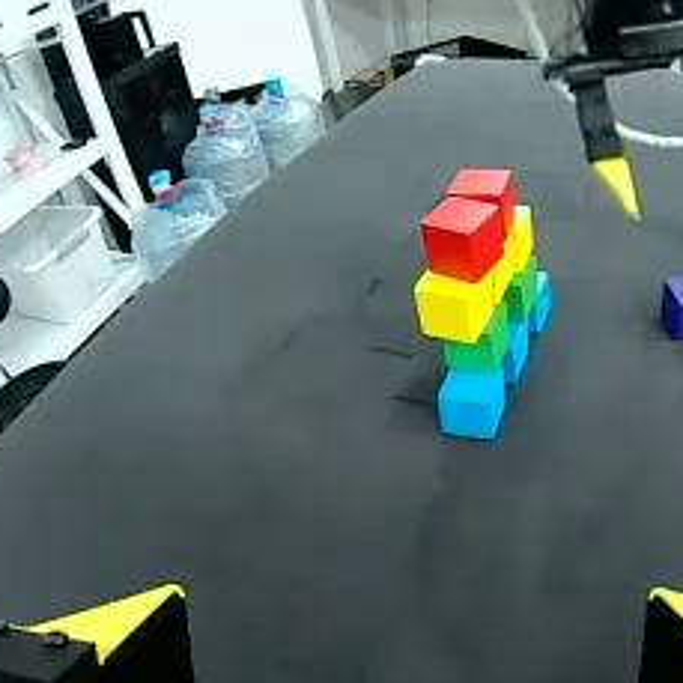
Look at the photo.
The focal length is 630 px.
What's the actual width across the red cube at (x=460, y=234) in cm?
That'd be about 4.0 centimeters.

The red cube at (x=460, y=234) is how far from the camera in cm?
30.0 centimeters from the camera.

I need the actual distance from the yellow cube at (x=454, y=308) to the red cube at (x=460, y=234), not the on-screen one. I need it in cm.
Around 3.8 centimeters.

